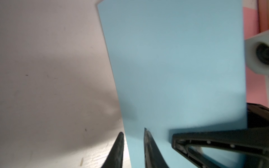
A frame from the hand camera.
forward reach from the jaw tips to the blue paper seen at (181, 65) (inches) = 1.0
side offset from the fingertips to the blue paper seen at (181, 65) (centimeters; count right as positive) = +4.5
